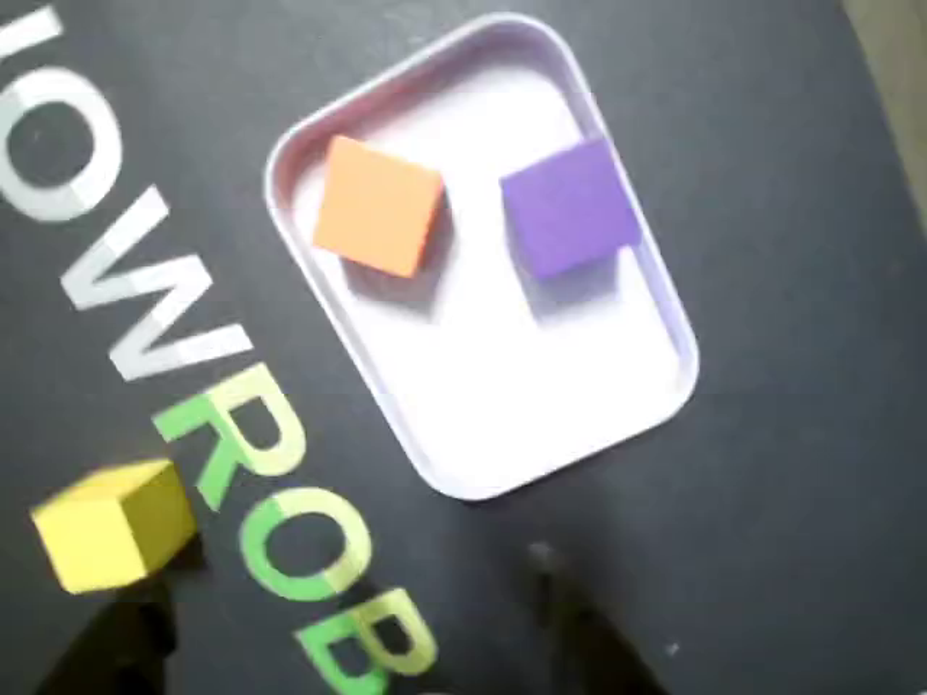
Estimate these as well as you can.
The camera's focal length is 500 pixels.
From the image, the width of the orange block near column 378, row 207 is estimated at 2.4 cm.
Depth-wise, of the purple block near column 572, row 207 and the tray, the nearer is the purple block.
